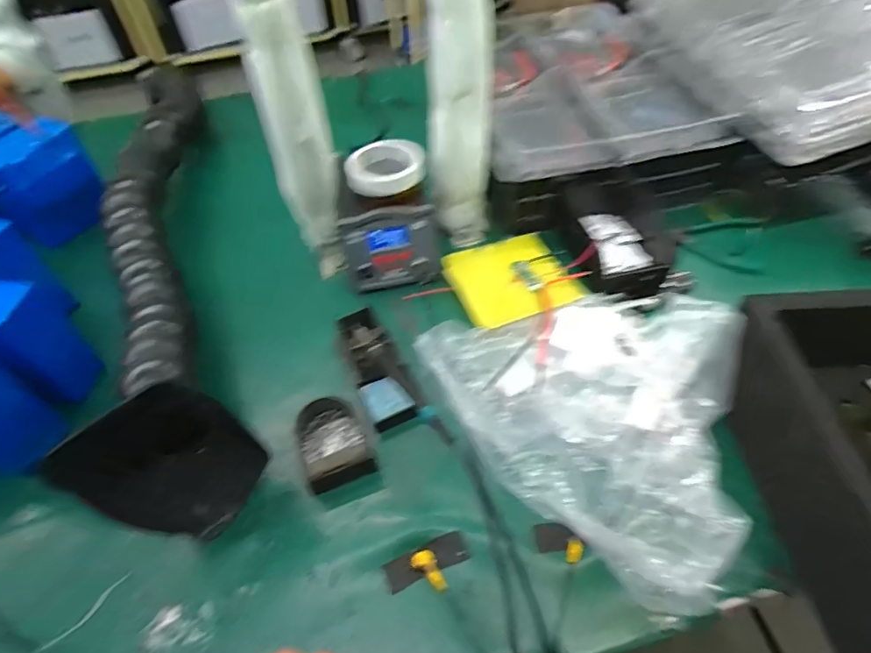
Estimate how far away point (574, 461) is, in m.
0.465
